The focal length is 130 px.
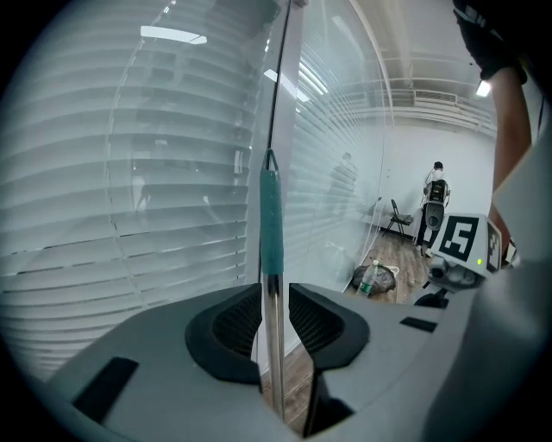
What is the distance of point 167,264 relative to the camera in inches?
4.06

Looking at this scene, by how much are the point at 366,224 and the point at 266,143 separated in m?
1.004

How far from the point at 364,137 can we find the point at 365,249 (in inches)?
41.65

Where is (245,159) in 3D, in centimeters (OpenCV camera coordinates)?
(-3.4, -6.7, 13.2)

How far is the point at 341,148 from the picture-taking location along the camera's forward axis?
0.298m

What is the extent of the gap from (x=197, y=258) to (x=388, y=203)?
3.432m

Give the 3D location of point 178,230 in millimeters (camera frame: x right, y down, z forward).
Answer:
(-93, 9, 105)

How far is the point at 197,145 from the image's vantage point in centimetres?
9.6

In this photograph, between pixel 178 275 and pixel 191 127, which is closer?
pixel 191 127

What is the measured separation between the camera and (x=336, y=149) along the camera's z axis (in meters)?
0.285

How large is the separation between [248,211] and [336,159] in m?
0.272

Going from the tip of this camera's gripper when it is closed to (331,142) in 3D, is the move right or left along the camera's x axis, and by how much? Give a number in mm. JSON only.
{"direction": "right", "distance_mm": 116}

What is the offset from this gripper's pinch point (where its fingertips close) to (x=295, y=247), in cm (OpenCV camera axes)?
(3.0, 0.2, 15.4)

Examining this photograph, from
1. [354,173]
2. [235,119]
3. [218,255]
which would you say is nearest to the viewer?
[235,119]

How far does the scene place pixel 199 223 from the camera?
0.388ft

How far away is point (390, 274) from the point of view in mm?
763

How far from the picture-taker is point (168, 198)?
0.303 ft

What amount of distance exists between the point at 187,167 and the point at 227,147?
43 millimetres

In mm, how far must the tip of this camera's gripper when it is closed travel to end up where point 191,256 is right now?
99

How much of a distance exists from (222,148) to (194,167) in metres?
0.032

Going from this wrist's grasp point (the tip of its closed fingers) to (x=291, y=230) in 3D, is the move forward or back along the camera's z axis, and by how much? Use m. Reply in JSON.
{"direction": "forward", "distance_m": 0.126}

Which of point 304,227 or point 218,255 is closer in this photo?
point 218,255

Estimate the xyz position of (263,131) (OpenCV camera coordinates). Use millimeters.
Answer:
(-16, -102, 132)

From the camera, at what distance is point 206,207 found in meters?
0.119

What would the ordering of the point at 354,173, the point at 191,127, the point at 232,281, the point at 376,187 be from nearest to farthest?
the point at 191,127 < the point at 232,281 < the point at 354,173 < the point at 376,187

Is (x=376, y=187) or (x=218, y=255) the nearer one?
(x=218, y=255)

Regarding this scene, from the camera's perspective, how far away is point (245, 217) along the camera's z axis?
15.4 centimetres
